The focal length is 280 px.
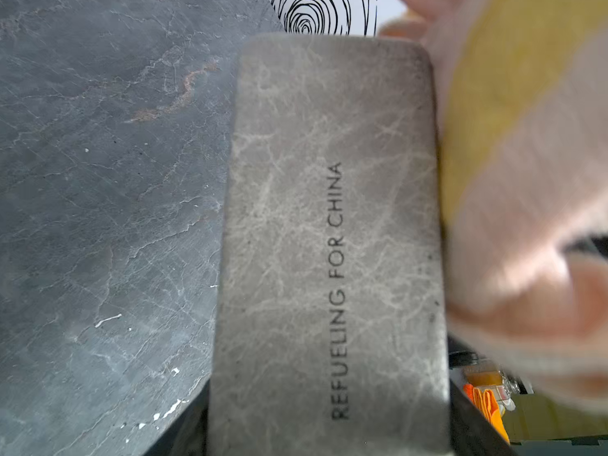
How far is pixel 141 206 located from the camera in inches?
9.76

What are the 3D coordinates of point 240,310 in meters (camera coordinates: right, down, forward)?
(-0.017, 0.021, 0.077)

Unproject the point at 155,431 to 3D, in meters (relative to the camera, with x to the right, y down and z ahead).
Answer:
(-0.099, 0.129, 0.200)

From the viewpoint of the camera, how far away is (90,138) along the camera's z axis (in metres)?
0.238

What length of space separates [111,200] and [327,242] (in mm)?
221

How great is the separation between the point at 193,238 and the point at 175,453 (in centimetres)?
21.4

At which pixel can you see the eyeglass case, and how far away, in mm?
(325, 254), 78 mm

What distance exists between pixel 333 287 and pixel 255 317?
2.3 centimetres

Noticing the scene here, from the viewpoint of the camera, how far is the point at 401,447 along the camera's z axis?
0.225 ft

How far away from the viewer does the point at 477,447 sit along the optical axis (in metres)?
0.066

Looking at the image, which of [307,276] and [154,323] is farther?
[154,323]

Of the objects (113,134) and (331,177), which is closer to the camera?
(331,177)

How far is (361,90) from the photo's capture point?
86 mm

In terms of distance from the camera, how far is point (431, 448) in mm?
68

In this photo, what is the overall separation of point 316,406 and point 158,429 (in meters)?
0.186

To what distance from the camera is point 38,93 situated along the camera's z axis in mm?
224

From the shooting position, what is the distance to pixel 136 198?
0.247 m

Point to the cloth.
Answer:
(547, 180)

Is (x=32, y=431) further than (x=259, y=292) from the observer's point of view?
Yes
